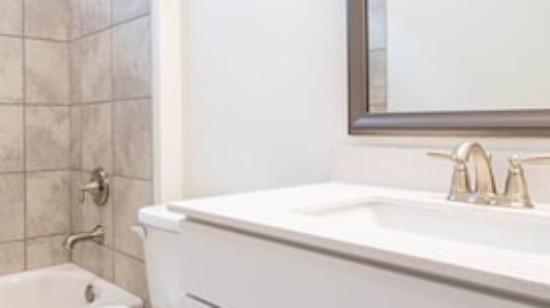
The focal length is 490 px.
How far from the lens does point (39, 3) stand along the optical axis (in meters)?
2.14

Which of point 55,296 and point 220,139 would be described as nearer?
point 220,139

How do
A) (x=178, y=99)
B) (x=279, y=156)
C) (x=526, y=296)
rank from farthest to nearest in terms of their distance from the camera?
(x=178, y=99) > (x=279, y=156) > (x=526, y=296)

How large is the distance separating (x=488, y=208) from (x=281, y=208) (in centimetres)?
37

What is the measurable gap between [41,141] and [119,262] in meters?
0.70

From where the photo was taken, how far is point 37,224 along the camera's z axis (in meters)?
2.13

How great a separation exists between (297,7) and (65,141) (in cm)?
136

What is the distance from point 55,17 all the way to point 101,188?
0.86 meters

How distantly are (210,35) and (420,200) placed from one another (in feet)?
3.17

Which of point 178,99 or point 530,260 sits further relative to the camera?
point 178,99

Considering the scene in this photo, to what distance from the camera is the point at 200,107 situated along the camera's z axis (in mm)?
1732

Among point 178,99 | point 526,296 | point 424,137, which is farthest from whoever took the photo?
point 178,99

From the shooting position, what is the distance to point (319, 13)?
4.65 feet

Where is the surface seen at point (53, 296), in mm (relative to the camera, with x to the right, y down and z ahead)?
(-984, 631, 2026)

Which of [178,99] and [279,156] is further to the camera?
[178,99]

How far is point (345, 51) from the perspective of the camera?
1.36 meters

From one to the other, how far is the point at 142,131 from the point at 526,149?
126 cm

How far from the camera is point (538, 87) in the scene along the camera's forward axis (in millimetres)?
1072

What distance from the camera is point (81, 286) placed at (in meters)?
2.04

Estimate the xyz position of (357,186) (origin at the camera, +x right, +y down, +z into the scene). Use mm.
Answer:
(192, 82, 1256)

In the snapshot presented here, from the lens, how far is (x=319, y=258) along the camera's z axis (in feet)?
2.37

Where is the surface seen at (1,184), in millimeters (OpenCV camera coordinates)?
(-1220, 133, 2024)

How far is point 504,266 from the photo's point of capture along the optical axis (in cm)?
56
